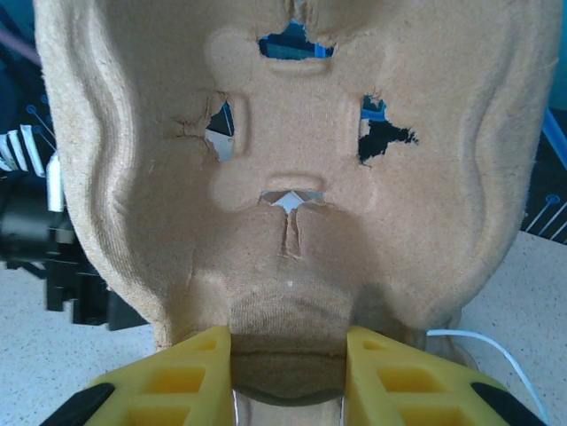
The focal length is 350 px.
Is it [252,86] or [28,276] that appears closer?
[252,86]

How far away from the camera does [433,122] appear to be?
3.49 inches

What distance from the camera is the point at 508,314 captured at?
506mm

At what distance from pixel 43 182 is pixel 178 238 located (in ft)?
0.597

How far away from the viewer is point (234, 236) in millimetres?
104

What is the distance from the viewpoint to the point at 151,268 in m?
0.087

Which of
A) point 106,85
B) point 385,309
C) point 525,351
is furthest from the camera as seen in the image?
point 525,351

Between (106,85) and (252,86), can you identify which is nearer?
(106,85)

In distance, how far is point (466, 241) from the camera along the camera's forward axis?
0.084 m

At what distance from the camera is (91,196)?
0.076 m

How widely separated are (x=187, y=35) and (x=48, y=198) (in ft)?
0.584

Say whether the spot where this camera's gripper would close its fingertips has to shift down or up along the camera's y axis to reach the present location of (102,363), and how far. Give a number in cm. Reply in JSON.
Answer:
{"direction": "down", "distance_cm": 18.9}

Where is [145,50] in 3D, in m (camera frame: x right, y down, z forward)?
(-0.032, -0.038, 0.079)

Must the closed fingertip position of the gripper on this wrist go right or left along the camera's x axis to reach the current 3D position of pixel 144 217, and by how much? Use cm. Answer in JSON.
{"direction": "left", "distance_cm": 3.6}

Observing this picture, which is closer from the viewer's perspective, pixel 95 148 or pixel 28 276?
pixel 95 148

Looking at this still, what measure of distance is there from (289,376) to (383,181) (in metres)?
0.064

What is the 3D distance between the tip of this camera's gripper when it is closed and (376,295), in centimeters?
2.7

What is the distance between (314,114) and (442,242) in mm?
57

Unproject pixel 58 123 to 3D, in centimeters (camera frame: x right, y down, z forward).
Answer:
(-4.8, -2.0, 7.3)

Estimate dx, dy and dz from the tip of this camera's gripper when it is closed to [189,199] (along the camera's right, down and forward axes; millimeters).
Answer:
(-29, -40, 8)

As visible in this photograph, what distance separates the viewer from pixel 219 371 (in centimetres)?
6.8

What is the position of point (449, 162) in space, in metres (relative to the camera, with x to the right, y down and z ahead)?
(0.040, -0.013, 0.084)

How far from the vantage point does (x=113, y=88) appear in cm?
7.3

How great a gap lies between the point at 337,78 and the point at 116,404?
0.332ft

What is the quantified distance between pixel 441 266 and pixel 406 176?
28 mm

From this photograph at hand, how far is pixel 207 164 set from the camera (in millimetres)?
108

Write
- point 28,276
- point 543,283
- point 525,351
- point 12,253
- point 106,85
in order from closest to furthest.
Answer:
point 106,85 → point 12,253 → point 525,351 → point 543,283 → point 28,276
